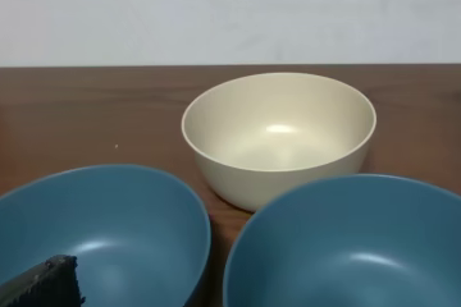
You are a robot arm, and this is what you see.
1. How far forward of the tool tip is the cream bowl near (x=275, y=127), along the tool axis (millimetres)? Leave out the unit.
335
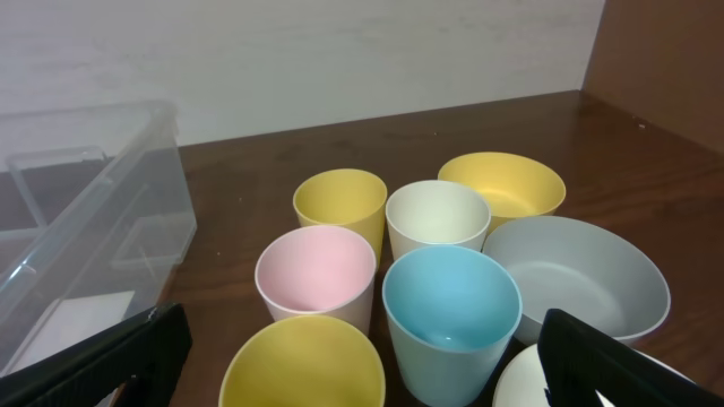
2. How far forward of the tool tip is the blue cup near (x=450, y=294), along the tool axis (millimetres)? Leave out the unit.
131
